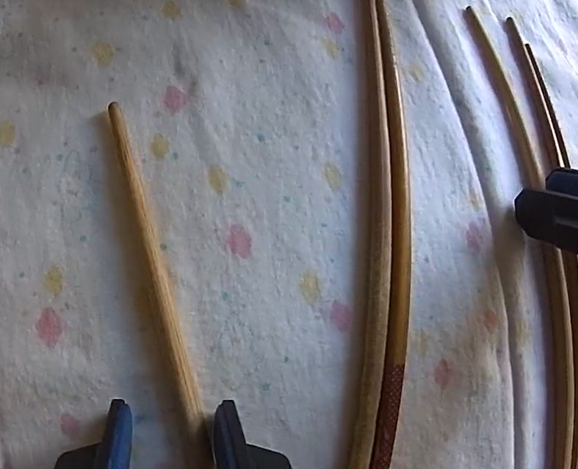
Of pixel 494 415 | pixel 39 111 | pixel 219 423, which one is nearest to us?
pixel 219 423

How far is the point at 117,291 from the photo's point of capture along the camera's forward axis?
4.72 inches

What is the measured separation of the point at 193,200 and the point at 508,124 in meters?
0.133

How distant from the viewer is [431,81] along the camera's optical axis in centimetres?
16.2

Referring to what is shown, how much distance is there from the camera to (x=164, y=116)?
0.435 feet

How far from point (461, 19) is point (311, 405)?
16.9 cm

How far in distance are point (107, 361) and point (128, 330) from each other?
0.011m

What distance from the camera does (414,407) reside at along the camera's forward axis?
0.456ft

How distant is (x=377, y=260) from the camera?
0.463ft

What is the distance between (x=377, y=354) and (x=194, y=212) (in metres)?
0.070

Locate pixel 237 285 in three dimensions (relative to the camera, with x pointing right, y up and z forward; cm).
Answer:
(-1.5, -1.5, 13.0)

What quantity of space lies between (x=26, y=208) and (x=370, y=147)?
0.110 meters

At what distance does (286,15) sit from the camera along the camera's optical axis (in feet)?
0.495

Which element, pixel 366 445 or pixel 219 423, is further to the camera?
pixel 366 445

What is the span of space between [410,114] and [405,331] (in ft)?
0.247

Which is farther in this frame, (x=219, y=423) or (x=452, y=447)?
(x=452, y=447)

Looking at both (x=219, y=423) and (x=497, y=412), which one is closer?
(x=219, y=423)

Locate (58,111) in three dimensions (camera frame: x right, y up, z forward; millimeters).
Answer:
(-69, 41, 124)

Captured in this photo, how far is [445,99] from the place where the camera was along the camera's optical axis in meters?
0.162

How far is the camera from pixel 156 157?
0.426ft

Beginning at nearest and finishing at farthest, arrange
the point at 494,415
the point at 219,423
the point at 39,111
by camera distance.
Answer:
1. the point at 219,423
2. the point at 39,111
3. the point at 494,415

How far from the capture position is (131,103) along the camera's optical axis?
0.429 feet

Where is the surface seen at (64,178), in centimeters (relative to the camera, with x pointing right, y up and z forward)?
(-6.5, 1.8, 12.1)
